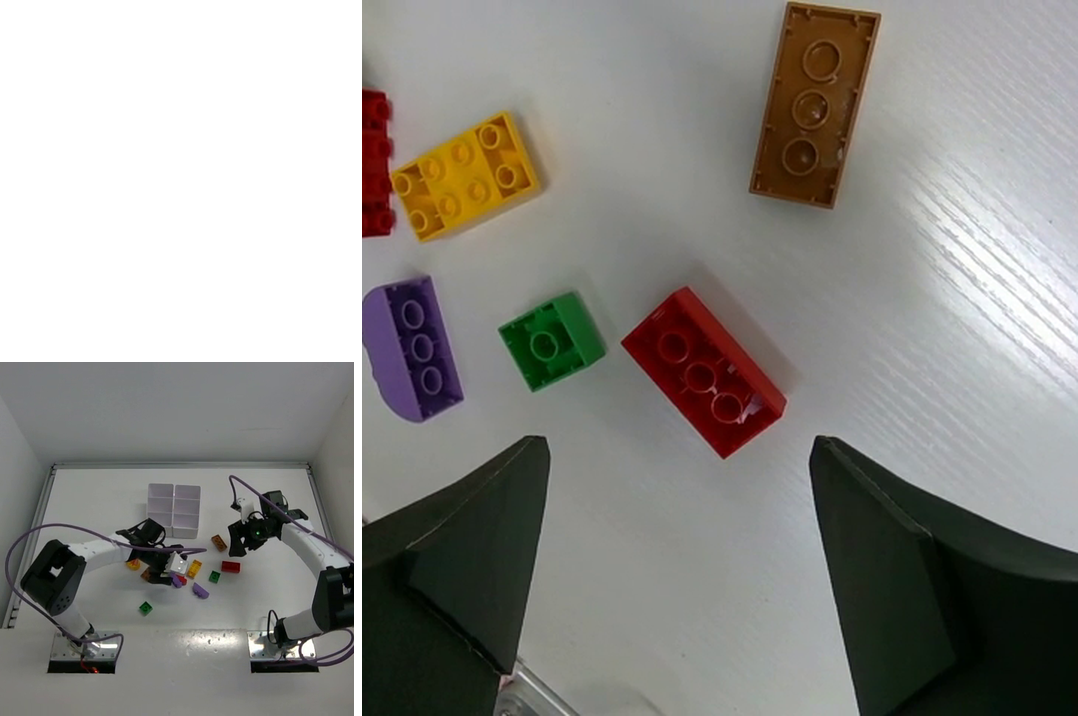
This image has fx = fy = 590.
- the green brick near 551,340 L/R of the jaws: Left
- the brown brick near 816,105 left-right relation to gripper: Right
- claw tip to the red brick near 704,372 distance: 9 centimeters
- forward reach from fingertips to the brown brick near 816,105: 12 centimeters
